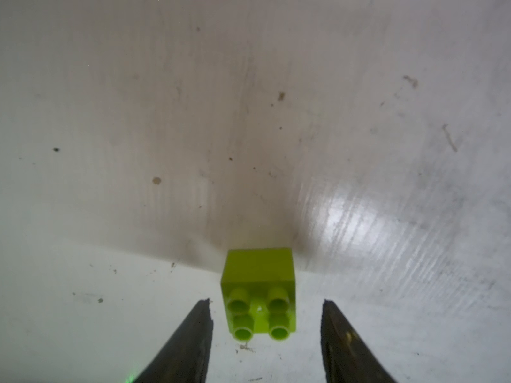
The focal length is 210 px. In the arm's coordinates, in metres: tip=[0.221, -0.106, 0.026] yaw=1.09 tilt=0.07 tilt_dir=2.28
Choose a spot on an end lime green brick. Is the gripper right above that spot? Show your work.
End lime green brick: pixel (257, 282)
Where the gripper would land: (266, 311)
Offset right in the image ~ -0.004 m
Offset up in the image ~ 0.021 m
Image right, in the arm's axes = (cos(yaw), sin(yaw)) = (cos(1.09), sin(1.09)) = (0.462, 0.887)
Image up, in the arm's axes = (-sin(yaw), cos(yaw)) = (-0.887, 0.462)
Move = offset right * image right + offset up * image up = -0.004 * (0.462, 0.887) + 0.021 * (-0.887, 0.462) = (-0.020, 0.006) m
New position = tip + move = (0.221, -0.106) + (-0.020, 0.006) = (0.201, -0.100) m
Distance to move = sqrt((-0.020)**2 + 0.006**2) = 0.021 m
Lined up (within 0.02 m)? 0.021 >= 0.02, so no
